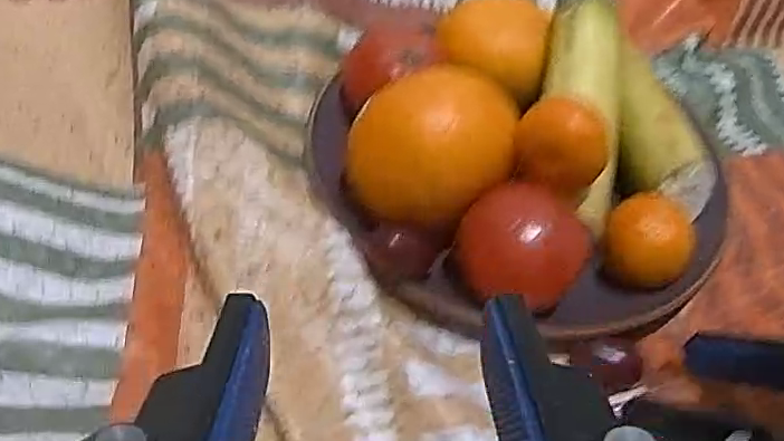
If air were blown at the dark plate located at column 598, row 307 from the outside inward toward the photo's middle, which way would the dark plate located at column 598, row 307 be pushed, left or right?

left

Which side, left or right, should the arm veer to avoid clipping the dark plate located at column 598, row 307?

left

